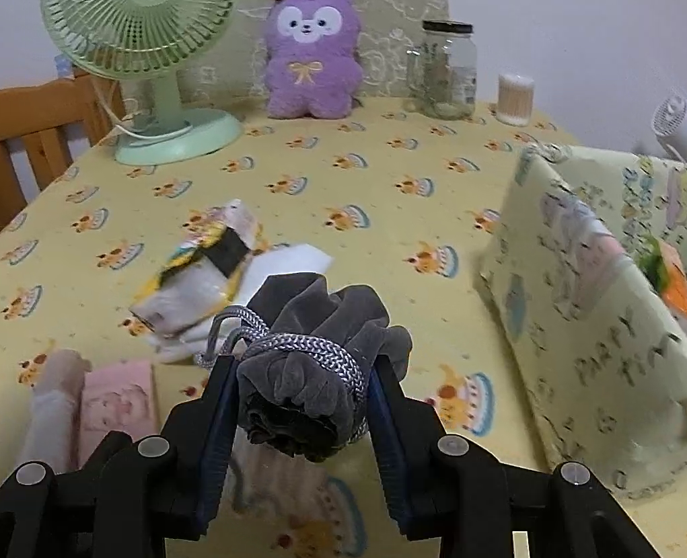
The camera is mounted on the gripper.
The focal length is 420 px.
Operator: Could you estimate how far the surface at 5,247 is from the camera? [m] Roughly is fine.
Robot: It's 0.30 m away.
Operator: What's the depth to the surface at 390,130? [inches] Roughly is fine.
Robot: It's 20 in away.
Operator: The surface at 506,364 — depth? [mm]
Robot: It's about 206 mm away.
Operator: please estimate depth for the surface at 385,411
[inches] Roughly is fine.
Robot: I'd say 4 in.
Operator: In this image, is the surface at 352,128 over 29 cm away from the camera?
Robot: Yes
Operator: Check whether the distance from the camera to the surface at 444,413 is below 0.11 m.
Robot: No
